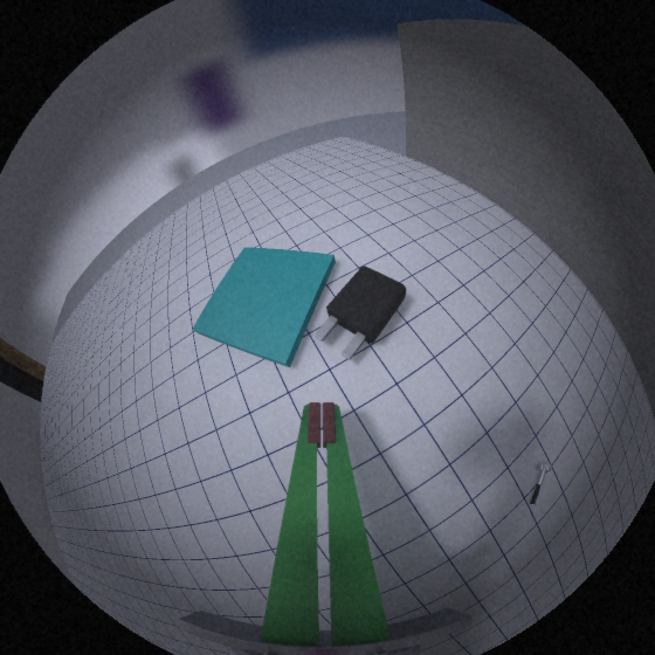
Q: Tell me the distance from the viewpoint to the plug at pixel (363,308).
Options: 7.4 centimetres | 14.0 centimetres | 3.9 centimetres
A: 14.0 centimetres
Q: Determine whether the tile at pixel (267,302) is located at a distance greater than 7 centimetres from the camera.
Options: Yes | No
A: Yes
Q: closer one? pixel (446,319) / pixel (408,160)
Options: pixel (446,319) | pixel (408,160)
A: pixel (446,319)
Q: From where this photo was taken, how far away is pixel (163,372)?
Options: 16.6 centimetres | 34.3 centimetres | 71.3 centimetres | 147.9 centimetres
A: 16.6 centimetres
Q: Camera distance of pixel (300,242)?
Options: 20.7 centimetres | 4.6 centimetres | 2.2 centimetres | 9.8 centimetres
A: 20.7 centimetres
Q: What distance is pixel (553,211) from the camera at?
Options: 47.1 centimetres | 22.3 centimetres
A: 22.3 centimetres
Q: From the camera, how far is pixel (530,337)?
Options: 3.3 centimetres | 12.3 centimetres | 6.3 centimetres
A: 12.3 centimetres
